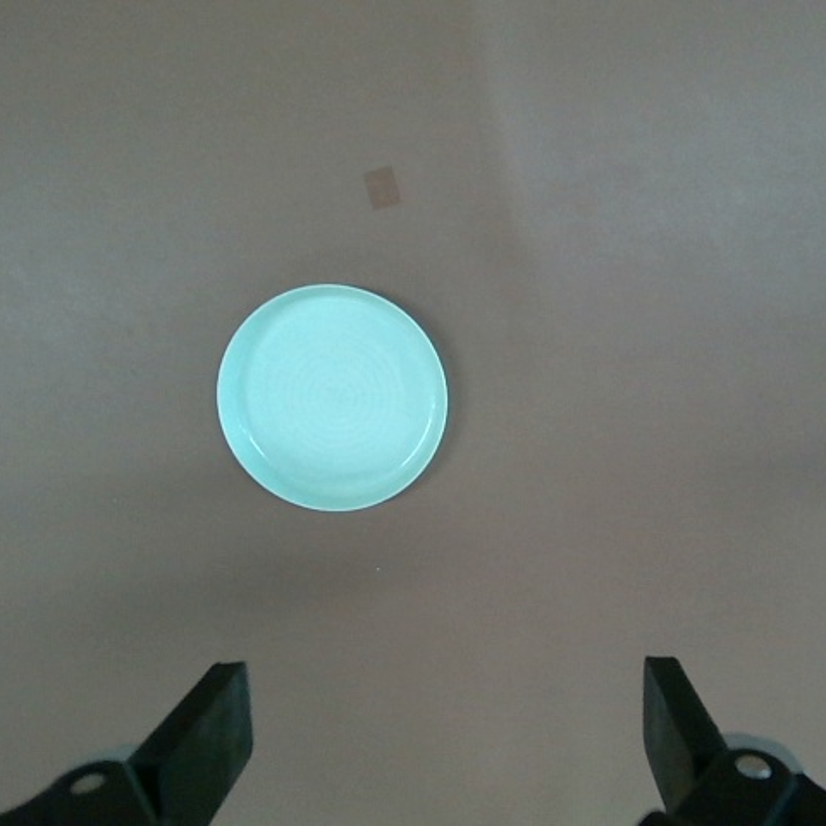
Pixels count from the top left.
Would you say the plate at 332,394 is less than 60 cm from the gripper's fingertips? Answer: yes
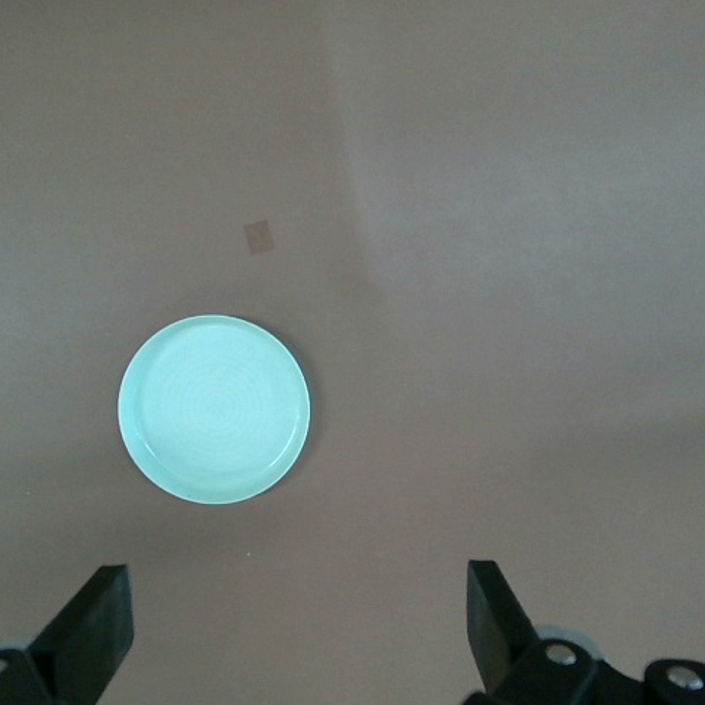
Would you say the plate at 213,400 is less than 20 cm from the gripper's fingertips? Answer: no
